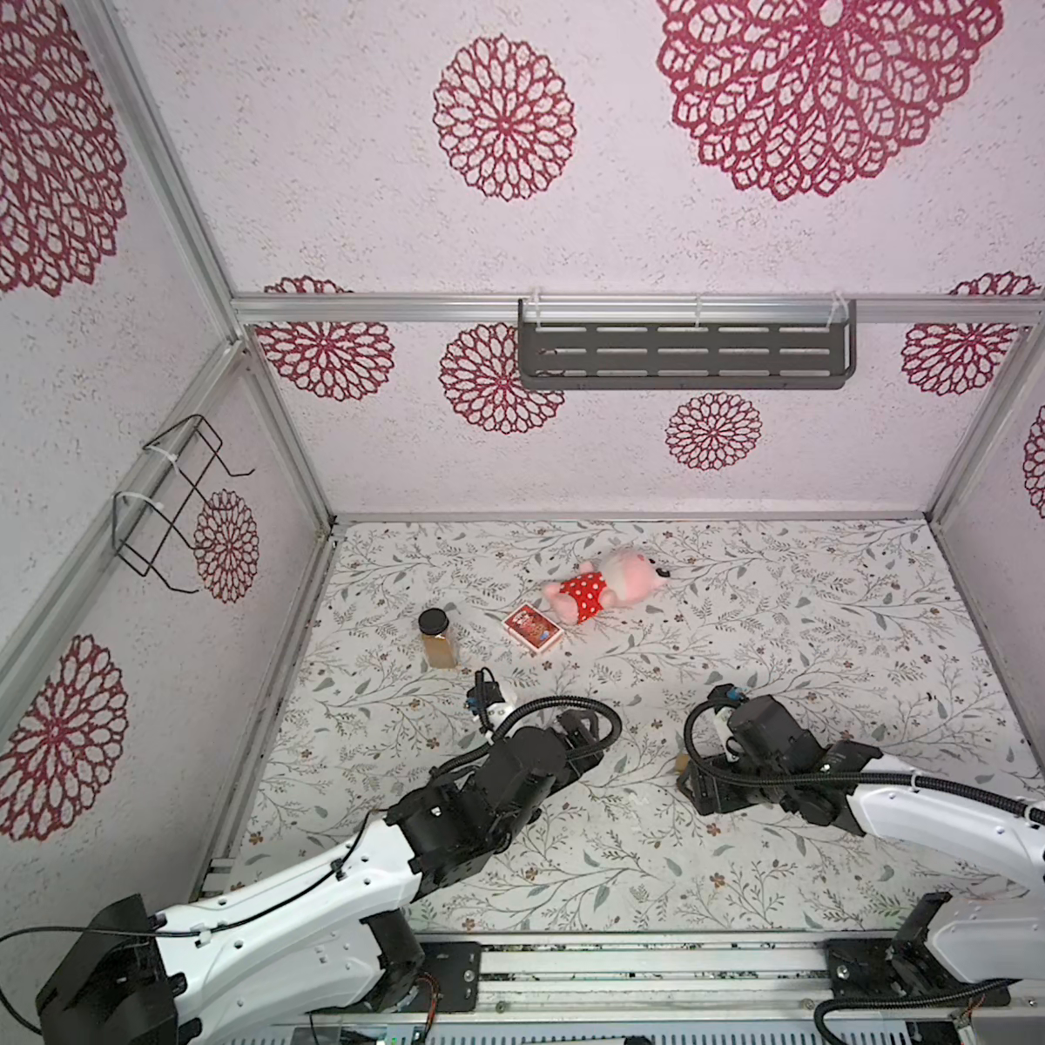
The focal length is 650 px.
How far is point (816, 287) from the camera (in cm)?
94.6
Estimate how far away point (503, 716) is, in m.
0.973
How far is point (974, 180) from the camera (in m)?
0.836
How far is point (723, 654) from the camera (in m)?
1.051
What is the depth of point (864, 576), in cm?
115.4
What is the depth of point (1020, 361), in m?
1.005
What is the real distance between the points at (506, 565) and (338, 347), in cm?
44.1
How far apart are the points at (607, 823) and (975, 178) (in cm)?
97.1
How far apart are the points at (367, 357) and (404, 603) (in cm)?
40.1
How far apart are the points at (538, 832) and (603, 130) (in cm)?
89.0
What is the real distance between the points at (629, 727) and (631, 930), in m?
0.270
